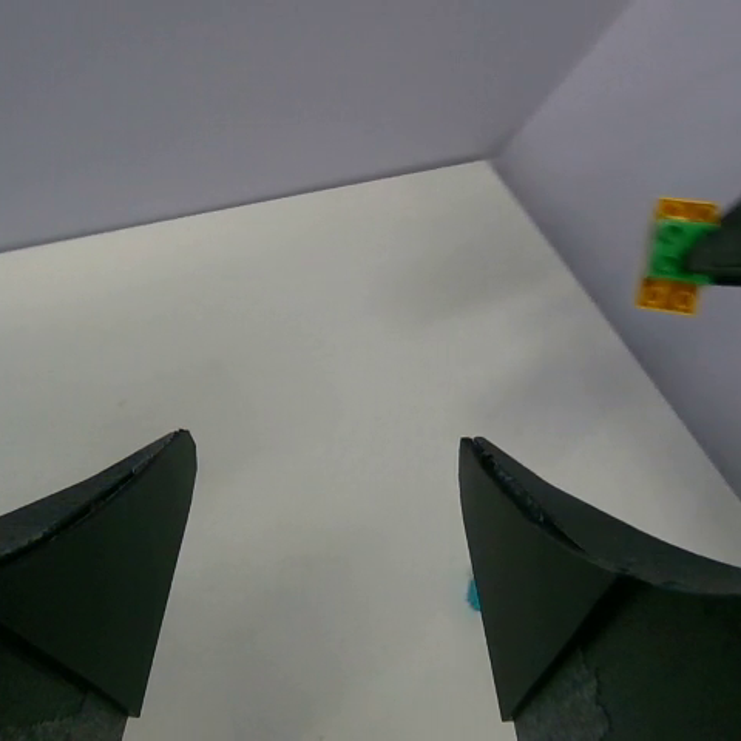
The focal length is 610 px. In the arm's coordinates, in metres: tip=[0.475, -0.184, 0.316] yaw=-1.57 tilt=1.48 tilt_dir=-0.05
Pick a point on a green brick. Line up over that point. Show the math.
Green brick: pixel (675, 238)
Spot straight below the gripper: (132, 641)
Gap right in the picture: about 0.200 m
Gap up in the picture: about 0.170 m
Picture right, in the arm's axes = (cos(yaw), sin(yaw)) = (cos(-1.57), sin(-1.57)) = (0.001, -1.000)
Picture up, in the arm's axes = (-sin(yaw), cos(yaw)) = (1.000, 0.001)
Move = gap right * picture right + gap up * picture up = 0.200 * (0.001, -1.000) + 0.170 * (1.000, 0.001) = (0.170, -0.200) m
Goal = tip + move = (0.475, -0.184) + (0.170, -0.200) = (0.645, -0.384) m
Distance to move = sqrt(0.170^2 + (-0.200)^2) = 0.262 m
Lined up before moving (within 0.02 m)? 0.262 >= 0.02, so no
